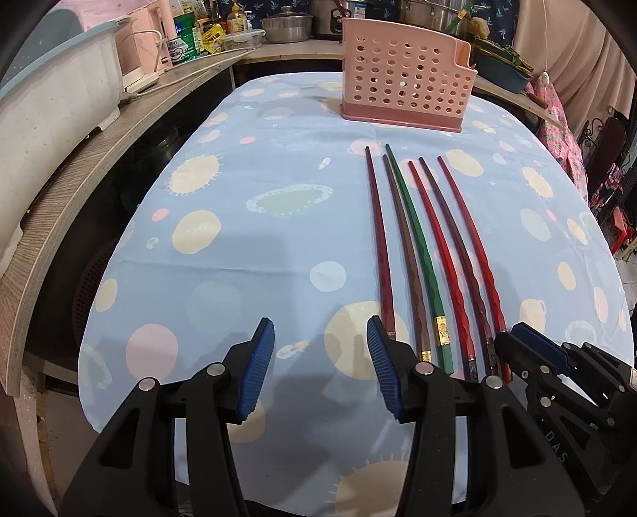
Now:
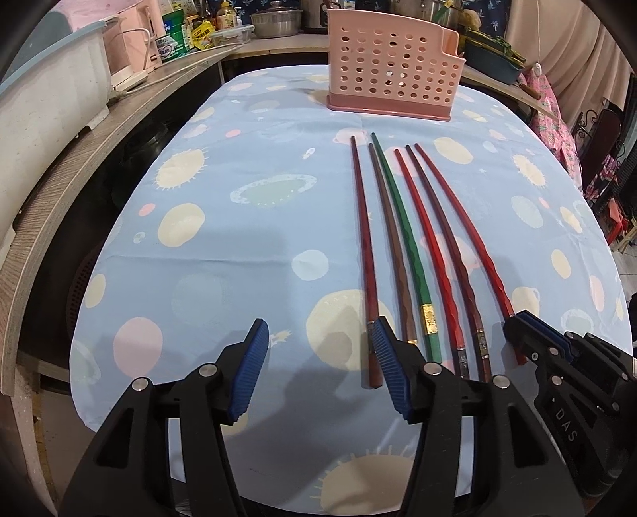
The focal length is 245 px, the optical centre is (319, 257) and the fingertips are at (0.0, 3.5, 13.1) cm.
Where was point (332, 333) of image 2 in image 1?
[349, 344]
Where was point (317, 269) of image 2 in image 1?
[334, 280]
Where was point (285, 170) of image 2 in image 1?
[301, 180]
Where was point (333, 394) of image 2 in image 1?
[346, 402]
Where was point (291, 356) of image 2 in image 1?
[308, 365]
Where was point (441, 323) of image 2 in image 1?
[453, 334]
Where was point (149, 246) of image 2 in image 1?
[162, 252]
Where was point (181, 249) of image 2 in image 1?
[195, 257]
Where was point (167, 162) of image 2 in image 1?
[181, 167]
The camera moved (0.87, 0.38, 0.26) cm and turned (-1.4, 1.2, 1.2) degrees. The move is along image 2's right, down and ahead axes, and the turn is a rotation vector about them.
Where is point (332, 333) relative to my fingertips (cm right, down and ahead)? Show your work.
Match in image 1: (349, 344)
Lens distortion: too large to triangulate
Estimated depth ~ 14.3 cm
Right of the camera ~ 0.8 cm
Down from the camera ~ 4.6 cm
From the fingertips = (right, down, depth) - fingertips = (0.8, 4.6, 14.3) - (0.0, 3.5, 13.1) = (0.8, 1.1, 1.2) cm
Between the fingers? maybe
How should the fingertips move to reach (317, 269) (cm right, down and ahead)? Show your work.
Match in image 1: (334, 280)
Lens distortion: small
With the camera's turn undone = (334, 280) rotated by (1.4, -1.2, -1.2) degrees = (329, 274)
Disparity in x = 329 - 317 = 12 px
Pixels from centre = 329 - 319 = 10 px
Depth = (focal length * move right - pixels from centre * move ahead) / disparity = (245 * 0.87 - 10 * 0.26) / 12 = (213.15 - 2.6) / 12 = 210.55 / 12 = 17.5 cm
Right of the camera = (x - centre x) * depth / focal length = (317 - 319) * 17.5 / 245 = -0.1 cm
Down from the camera = (y - centre y) * depth / focal length = (269 - 257) * 17.5 / 245 = 0.9 cm
From the fingertips = (right, down, depth) - fingertips = (-0.1, 0.9, 17.5) - (0.0, 3.5, 13.1) = (-0.1, -2.6, 4.4) cm
Between the fingers? no
